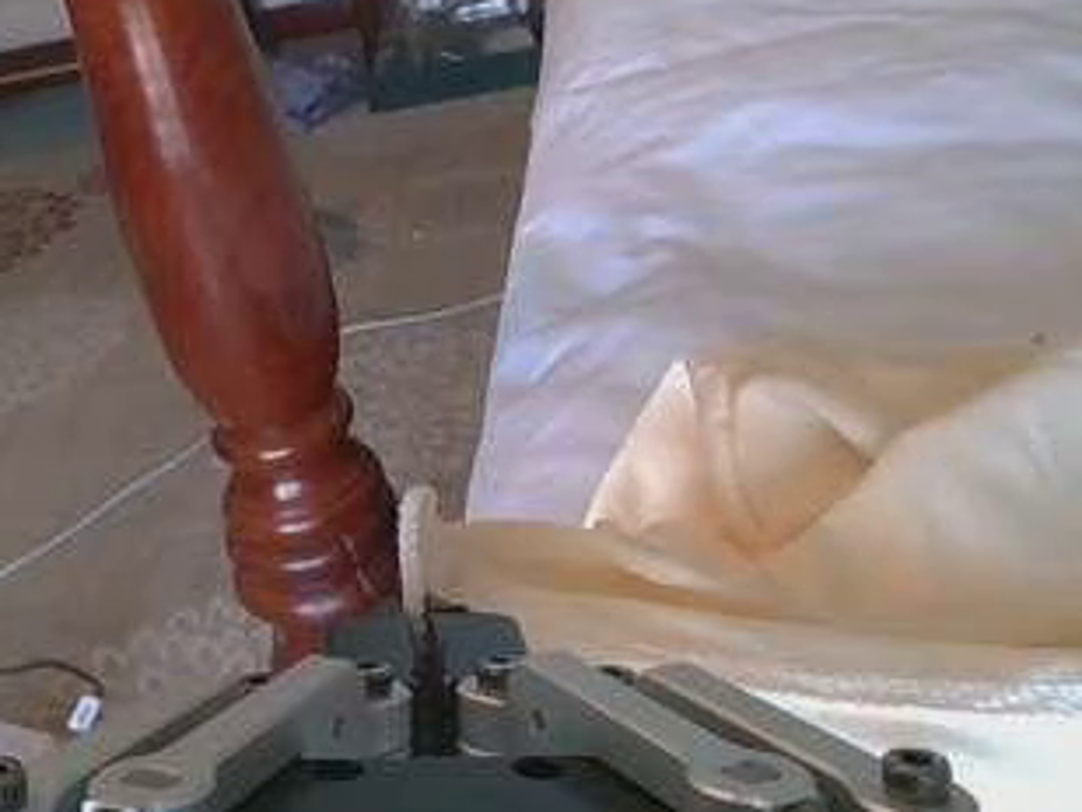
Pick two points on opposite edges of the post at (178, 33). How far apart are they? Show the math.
Real size ≈ 7.9 cm
Endpoints: (81, 65), (241, 13)
Size in pixels = √((241 − 81)² + (65 − 13)²) = 168 px
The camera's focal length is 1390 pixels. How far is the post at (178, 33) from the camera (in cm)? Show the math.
Depth = focal length × real size ÷ size in pixels = 1390 × 7.9 ÷ 168 = 65.4 cm
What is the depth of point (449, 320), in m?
2.06
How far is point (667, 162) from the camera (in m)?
0.70
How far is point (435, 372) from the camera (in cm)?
192.4
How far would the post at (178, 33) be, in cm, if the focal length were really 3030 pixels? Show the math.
Depth = focal length × real size ÷ size in pixels = 3030 × 7.9 ÷ 168 = 142.5 cm
